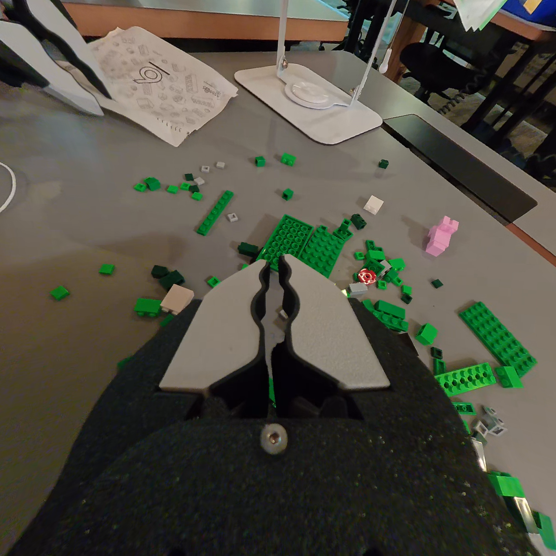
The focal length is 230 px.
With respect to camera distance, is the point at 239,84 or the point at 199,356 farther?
the point at 239,84

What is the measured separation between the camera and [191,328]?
0.08 meters

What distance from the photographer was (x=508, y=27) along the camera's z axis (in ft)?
3.31

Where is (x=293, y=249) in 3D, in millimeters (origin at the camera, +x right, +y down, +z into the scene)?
(14, -26, 210)

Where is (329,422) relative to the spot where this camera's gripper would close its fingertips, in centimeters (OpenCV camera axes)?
(1.3, 4.2, -9.2)

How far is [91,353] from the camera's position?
15.5 cm

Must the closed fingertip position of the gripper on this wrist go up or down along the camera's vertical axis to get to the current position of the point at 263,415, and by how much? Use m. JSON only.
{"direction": "down", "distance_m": 0.099}

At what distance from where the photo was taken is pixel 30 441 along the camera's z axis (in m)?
0.13

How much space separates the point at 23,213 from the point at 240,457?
271 mm

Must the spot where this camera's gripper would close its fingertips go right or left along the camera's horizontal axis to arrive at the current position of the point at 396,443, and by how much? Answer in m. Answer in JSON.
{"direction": "right", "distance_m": 0.026}

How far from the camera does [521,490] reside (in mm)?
150

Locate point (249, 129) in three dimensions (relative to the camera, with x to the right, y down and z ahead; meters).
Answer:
(-0.039, -0.203, 0.320)

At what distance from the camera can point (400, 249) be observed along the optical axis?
0.830 feet

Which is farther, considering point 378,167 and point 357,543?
point 378,167

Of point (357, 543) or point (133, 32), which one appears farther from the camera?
point (133, 32)

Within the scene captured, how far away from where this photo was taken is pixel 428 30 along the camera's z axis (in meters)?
1.66

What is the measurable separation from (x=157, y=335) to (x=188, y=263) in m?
0.13

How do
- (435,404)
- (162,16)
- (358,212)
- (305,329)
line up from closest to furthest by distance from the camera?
(435,404), (305,329), (358,212), (162,16)

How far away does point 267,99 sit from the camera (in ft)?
1.19

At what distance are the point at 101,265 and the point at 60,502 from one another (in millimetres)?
181

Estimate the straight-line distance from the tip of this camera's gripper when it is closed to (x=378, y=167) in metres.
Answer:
0.27

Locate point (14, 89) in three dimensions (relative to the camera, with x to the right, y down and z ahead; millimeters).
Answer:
(-312, -222, 276)

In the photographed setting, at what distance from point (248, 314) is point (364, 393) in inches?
1.81

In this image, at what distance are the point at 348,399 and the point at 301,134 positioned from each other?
0.36 meters

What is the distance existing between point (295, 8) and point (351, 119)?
0.34 metres

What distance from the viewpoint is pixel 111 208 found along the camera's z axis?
216mm

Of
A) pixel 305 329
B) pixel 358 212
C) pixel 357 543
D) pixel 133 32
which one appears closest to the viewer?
pixel 357 543
